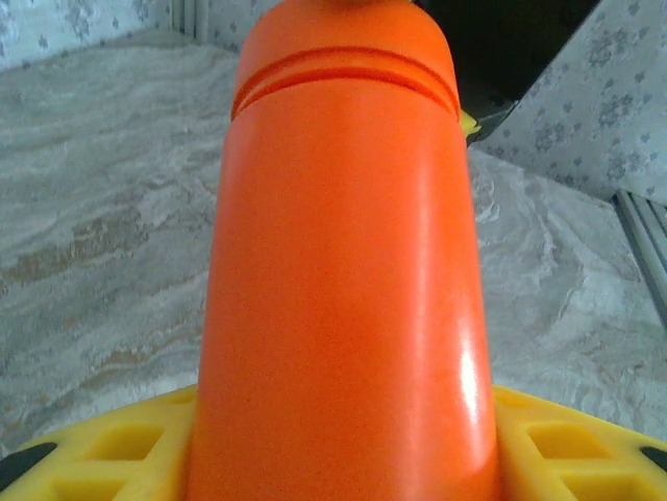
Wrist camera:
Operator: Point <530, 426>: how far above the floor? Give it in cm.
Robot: 17.6 cm
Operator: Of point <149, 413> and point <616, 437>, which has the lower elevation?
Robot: point <149, 413>
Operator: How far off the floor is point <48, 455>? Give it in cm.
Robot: 16.1 cm
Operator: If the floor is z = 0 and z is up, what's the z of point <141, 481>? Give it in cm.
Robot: 16.8 cm
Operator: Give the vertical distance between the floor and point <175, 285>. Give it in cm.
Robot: 0.0 cm
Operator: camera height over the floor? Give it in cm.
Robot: 23.2 cm
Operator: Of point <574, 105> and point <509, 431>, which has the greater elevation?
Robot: point <509, 431>
